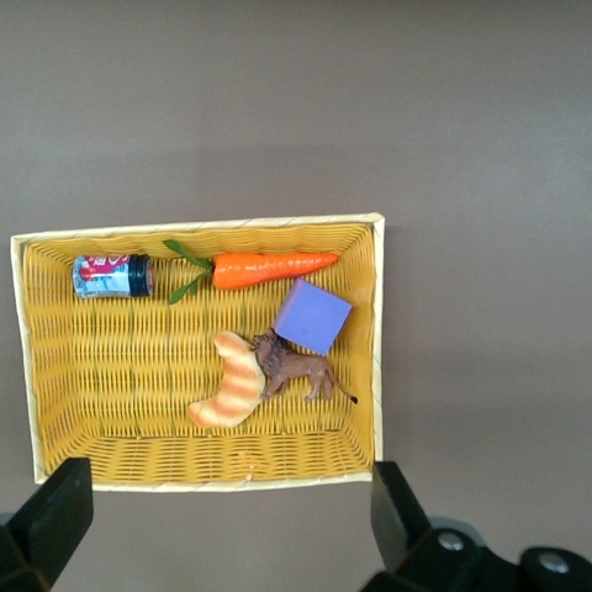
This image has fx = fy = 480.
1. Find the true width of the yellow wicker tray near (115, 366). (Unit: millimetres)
384
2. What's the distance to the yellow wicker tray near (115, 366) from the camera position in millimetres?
572
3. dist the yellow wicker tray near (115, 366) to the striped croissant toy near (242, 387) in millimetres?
158
